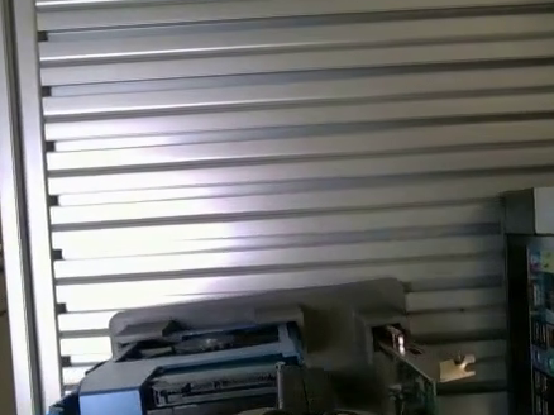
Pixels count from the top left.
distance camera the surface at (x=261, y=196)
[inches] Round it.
Close to 15 in.
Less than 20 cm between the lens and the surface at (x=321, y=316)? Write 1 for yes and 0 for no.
0
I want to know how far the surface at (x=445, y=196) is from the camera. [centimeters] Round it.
38 cm or so.
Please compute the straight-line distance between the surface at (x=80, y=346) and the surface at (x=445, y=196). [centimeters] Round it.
Somewhere around 29 cm.
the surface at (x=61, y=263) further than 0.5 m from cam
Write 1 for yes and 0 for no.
0
